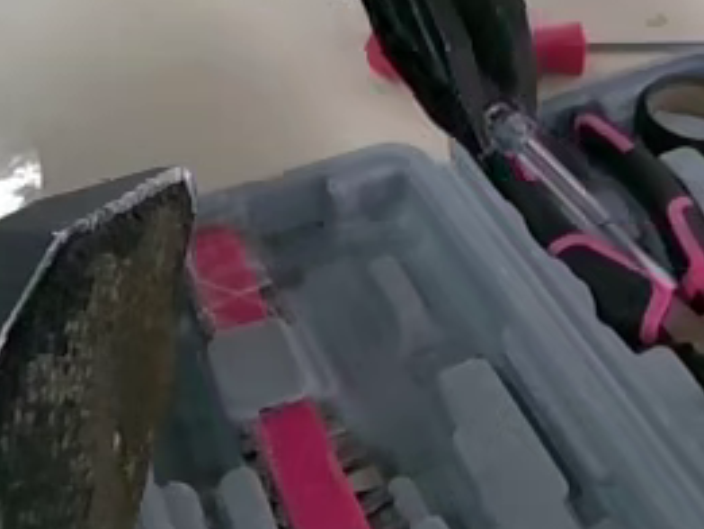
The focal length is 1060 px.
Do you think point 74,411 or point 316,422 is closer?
point 74,411

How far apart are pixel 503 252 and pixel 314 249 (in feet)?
0.201

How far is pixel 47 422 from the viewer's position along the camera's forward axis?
0.072m

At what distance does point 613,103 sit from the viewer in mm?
354

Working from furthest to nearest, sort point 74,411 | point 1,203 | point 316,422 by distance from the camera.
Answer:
1. point 1,203
2. point 316,422
3. point 74,411

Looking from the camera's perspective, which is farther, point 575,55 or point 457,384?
point 575,55

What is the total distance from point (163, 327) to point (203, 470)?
19.3cm

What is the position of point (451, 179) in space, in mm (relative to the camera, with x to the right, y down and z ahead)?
(32, -27, 333)

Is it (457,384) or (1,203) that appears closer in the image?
(457,384)

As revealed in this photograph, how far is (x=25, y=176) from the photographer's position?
0.393 metres

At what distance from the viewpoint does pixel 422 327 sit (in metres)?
0.306

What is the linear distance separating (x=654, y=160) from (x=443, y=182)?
68 millimetres

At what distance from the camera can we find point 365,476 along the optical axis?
0.270 metres

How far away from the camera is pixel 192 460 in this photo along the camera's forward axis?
0.283 m

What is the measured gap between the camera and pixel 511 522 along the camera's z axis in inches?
10.04

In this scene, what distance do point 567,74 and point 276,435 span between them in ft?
0.640

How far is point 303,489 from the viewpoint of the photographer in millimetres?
265

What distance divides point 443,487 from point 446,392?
0.025m

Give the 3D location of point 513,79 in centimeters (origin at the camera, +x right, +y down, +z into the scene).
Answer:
(4.5, -5.1, 28.7)

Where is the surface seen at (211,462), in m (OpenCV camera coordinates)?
(-0.035, 0.050, 0.282)

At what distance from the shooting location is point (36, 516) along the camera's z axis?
0.071 meters

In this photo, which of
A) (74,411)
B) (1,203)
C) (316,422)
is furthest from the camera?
(1,203)

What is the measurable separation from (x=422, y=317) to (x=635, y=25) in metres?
0.187
